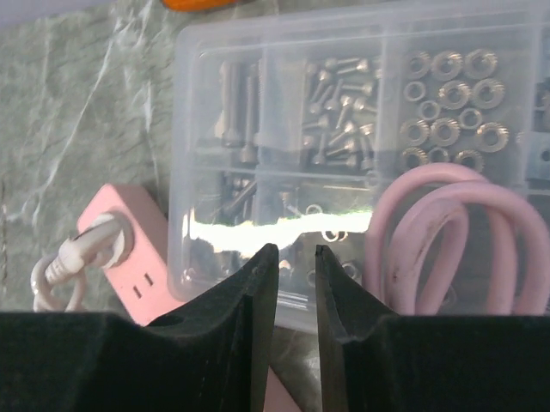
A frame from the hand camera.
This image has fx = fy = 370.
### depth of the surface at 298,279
Approx. 19.1 cm.

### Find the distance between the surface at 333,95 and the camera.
Approx. 18.3 cm.

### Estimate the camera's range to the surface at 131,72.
Approx. 25.8 cm.

